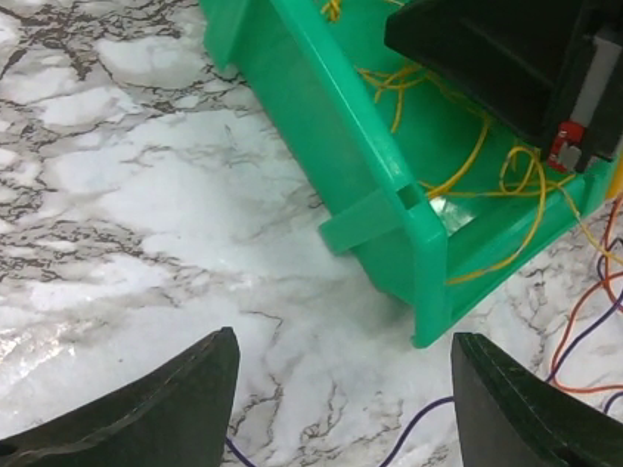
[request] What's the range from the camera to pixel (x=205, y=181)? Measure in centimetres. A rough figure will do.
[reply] Roughly 24 cm from the viewpoint.
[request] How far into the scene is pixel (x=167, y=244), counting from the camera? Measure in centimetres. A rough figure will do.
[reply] Somewhere near 23 cm.
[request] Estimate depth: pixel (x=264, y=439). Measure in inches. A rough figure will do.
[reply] The camera is 9 in from pixel (x=264, y=439).
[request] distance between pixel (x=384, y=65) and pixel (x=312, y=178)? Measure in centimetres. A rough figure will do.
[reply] Looks like 7 cm.
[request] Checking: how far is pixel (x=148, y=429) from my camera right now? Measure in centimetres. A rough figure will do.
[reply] Roughly 9 cm from the viewpoint.
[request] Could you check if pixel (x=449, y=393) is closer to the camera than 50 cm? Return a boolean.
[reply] True
